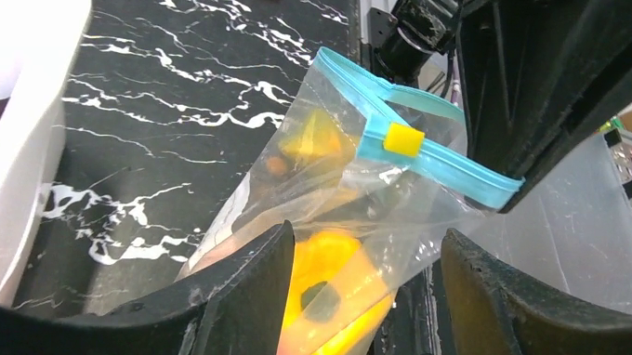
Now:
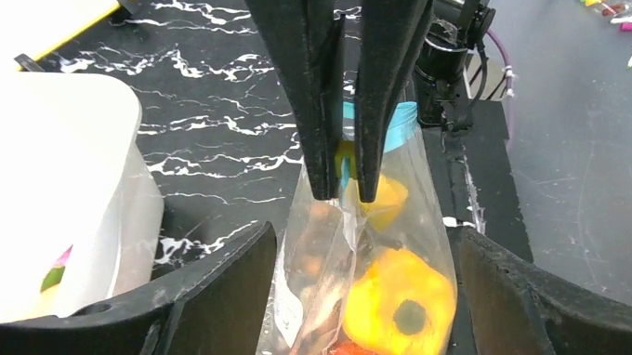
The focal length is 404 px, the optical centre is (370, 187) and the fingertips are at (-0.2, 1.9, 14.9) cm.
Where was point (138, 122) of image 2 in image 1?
[88, 22]
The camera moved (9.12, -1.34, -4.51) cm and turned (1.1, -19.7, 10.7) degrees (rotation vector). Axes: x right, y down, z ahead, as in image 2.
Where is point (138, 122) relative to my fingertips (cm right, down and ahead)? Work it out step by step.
Same point in image 1: (88, 22)
Lens distortion: small
With the camera's turn undone = (88, 22) rotated by (-1.1, 19.7, -10.7) degrees = (241, 91)
Disparity in x = 241 - 138 = 103 px
Pixels from centre = 241 - 370 = -129 px
Depth = (focal length * move right - pixels from centre * move ahead) / disparity = (404 * 9.12 - (-129) * (-4.51)) / 103 = (3684.48 - 581.79) / 103 = 3102.69 / 103 = 30.1 cm
Right of the camera ≈ -17.6 cm
Down from the camera ≈ -5.0 cm
From the fingertips = (right, down, depth) - fingertips = (-17.6, -5.0, 30.1) - (-0.2, 1.9, 14.9) = (-17.4, -6.9, 15.2) cm
If I closed now, would that point be between the fingertips? no
